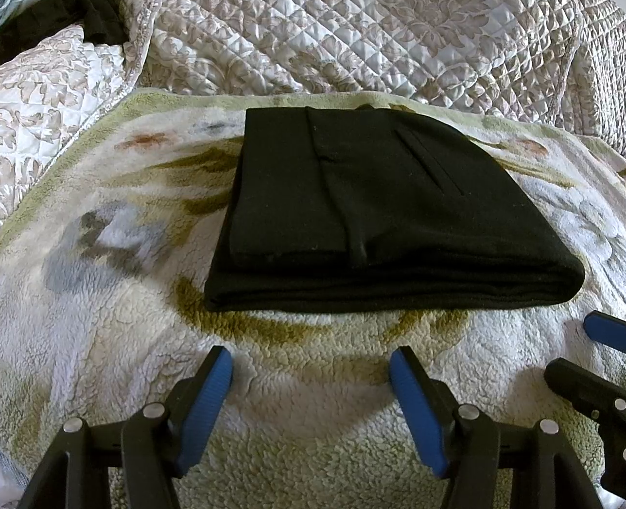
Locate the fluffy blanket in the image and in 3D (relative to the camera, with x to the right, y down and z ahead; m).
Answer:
(314, 473), at (0.001, 0.076, 0.084)

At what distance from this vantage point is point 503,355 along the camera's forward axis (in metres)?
0.115

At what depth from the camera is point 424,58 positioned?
38.6cm

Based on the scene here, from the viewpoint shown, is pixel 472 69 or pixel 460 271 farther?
pixel 472 69

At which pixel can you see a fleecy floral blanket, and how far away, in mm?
(314, 425), 98 mm

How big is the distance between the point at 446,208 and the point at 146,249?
0.561 feet

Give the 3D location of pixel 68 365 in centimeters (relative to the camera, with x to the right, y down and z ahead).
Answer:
(-11.7, 5.1, 10.0)

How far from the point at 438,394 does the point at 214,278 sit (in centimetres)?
10.7

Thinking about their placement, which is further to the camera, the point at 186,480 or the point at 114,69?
the point at 114,69

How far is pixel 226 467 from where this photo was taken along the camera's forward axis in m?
0.083

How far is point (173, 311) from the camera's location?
134mm

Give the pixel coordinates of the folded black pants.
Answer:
(391, 211)

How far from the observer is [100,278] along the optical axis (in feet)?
0.451

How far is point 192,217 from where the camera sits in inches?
7.49

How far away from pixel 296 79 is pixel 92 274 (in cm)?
40.6

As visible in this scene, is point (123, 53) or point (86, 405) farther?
point (123, 53)

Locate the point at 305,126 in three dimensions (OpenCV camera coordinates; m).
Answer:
(-0.005, -0.096, 0.208)

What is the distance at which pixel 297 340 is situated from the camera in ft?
0.415

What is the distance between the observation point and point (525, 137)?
0.343 metres
